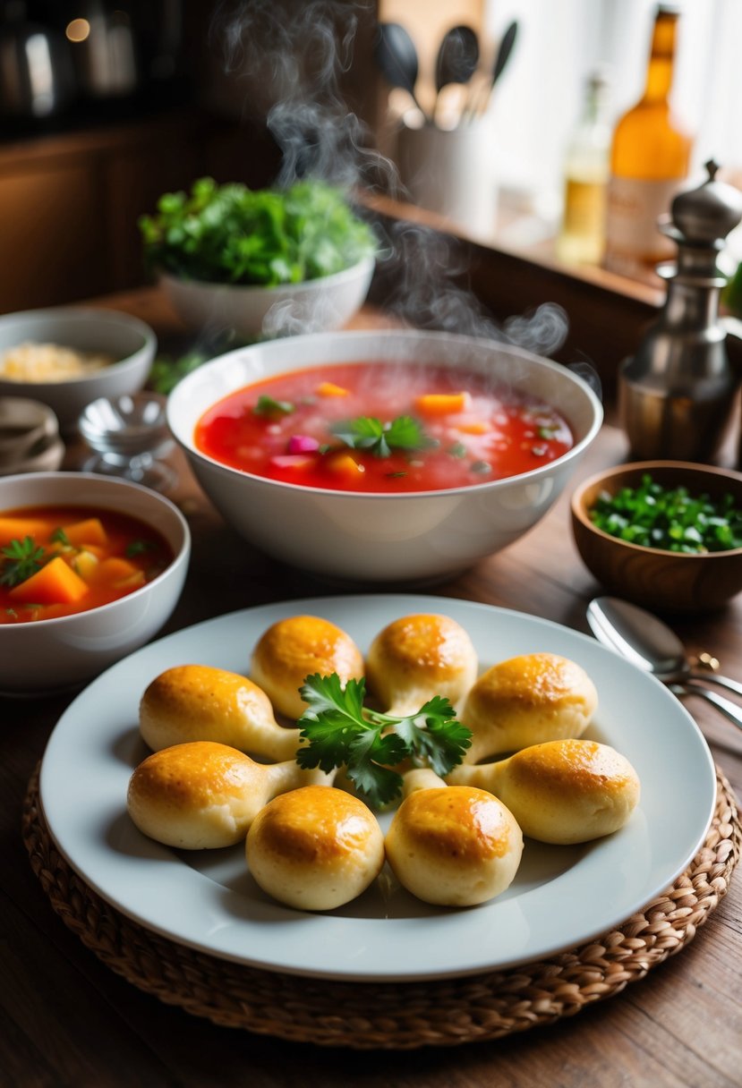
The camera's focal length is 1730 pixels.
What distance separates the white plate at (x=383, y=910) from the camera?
~758 mm.

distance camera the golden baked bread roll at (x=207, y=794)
~772 mm.

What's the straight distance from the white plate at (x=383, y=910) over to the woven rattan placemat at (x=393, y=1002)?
~44 mm.

